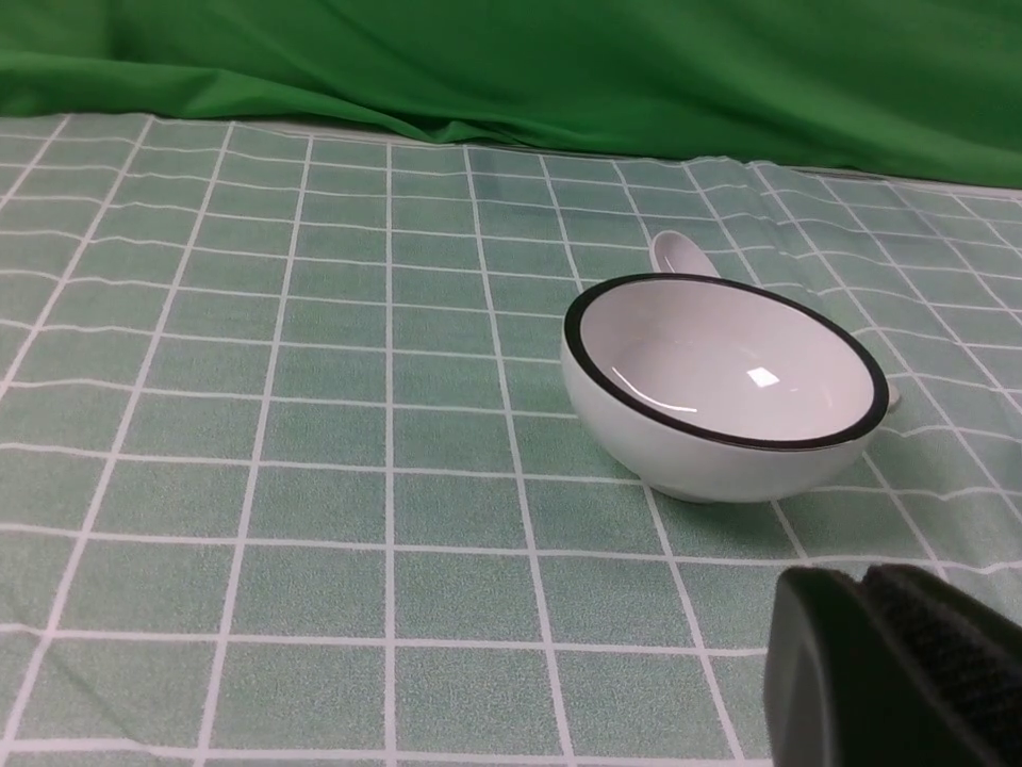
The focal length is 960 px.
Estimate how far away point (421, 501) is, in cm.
33.4
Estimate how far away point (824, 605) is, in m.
0.104
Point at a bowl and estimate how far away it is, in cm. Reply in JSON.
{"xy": [727, 390], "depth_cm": 37.1}
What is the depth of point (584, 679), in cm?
27.9
